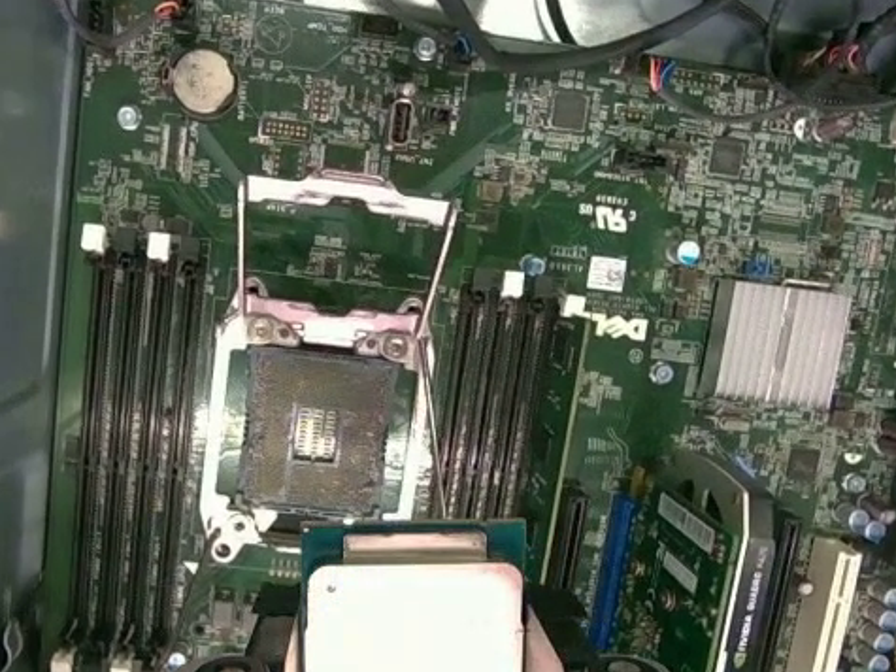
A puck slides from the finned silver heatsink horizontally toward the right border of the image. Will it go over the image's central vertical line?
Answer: No.
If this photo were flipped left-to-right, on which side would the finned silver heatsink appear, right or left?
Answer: Left.
